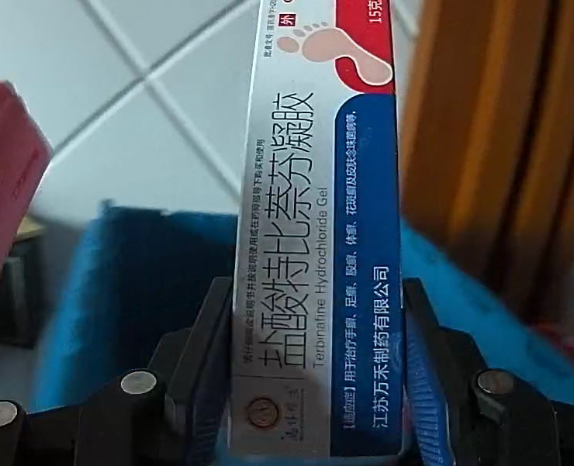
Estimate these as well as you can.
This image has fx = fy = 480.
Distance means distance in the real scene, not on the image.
distance from the spot at 425,100 to the spot at 479,430 ... 70.8 cm
lens-to-spot at 354,150 distance ... 10.9 cm
the spot at 441,36 distance from lens ... 67.2 cm
measured depth of the spot at 374,276 ... 10.5 cm
distance from camera to the spot at 479,430 ... 7.1 cm
line length the spot at 354,150 to the spot at 441,36 ... 67.0 cm
the spot at 469,208 distance from viewpoint ... 77.8 cm
dist the spot at 295,157 to the spot at 469,208 ... 73.6 cm
